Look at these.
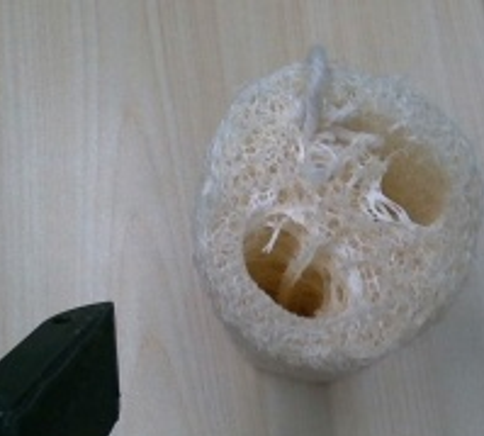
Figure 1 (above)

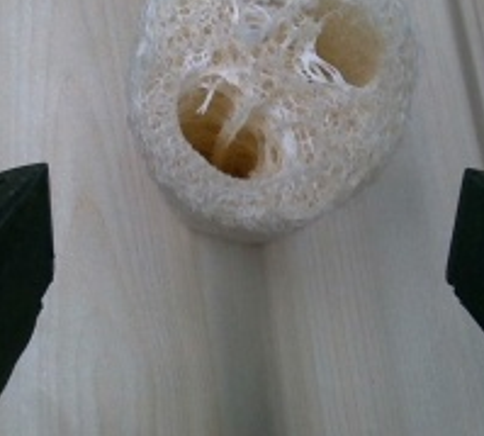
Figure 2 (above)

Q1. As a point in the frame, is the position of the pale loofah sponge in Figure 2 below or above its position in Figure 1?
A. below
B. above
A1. B

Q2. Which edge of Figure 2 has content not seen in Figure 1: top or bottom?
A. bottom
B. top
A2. A

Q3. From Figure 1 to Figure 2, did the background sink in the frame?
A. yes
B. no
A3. B

